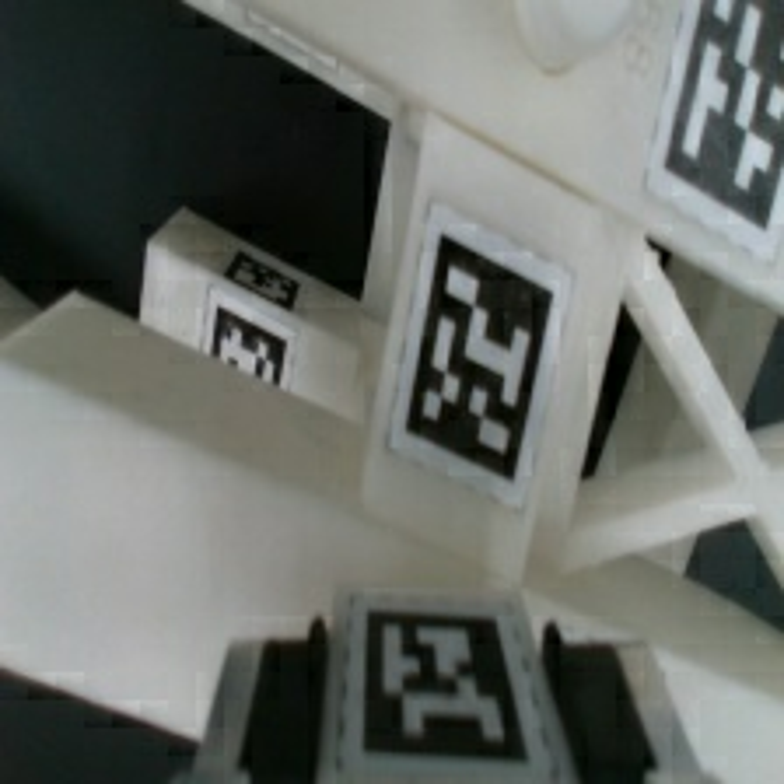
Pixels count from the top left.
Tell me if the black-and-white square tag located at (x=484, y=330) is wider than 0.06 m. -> no
